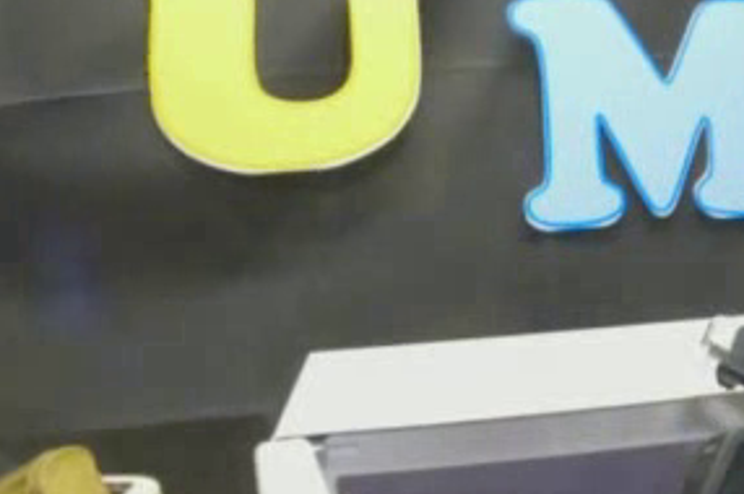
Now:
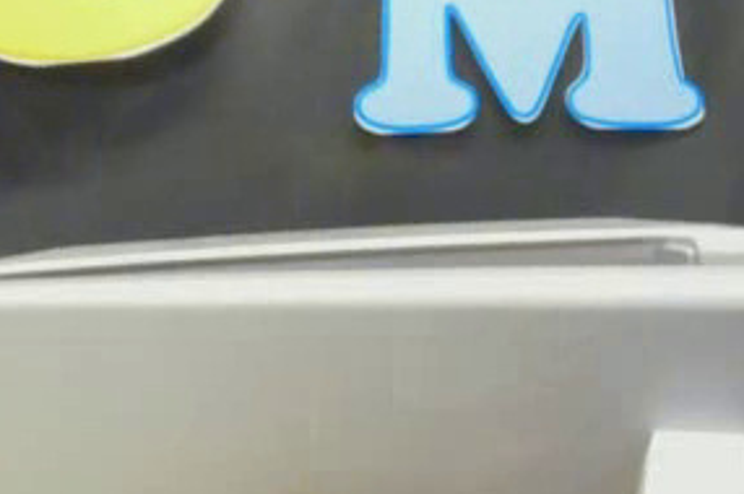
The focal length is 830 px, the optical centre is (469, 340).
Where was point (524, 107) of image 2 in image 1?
[662, 203]
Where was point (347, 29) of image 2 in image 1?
[512, 137]
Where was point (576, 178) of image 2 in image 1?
[703, 261]
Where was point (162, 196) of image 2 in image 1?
[368, 286]
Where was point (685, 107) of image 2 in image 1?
out of view
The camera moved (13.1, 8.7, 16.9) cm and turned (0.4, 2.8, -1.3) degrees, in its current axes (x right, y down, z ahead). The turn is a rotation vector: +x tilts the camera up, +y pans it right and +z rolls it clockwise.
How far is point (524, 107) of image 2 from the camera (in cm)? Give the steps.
Same point in image 1: (662, 203)
Lens distortion: too large to triangulate
Estimated depth ≈ 79.3 cm
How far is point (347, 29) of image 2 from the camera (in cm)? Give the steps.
Same point in image 1: (512, 137)
Lens distortion: too large to triangulate
Estimated depth ≈ 74.5 cm
